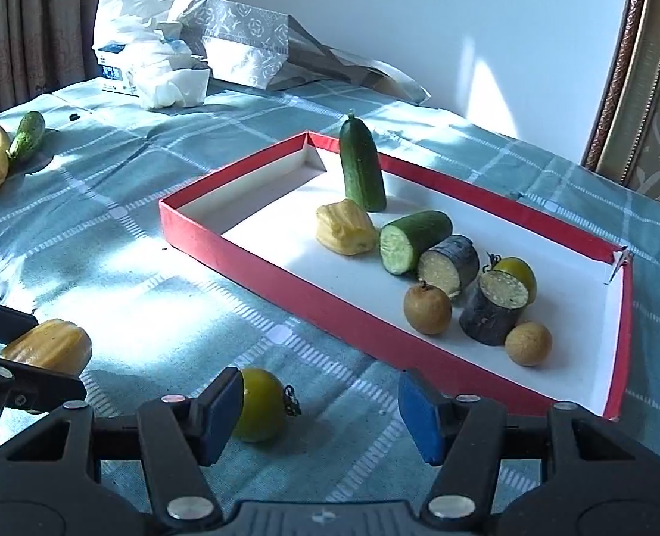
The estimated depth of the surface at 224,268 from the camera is 28.3 cm.
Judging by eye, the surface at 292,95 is 58.1 cm from the camera.
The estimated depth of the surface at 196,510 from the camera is 5.5 cm.
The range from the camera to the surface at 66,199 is 35.0 cm.
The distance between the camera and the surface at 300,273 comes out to 29.8 cm.
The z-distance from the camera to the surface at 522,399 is 19.9 cm.
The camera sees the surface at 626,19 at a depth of 44.1 cm.
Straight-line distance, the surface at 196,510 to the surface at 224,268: 23.6 cm.
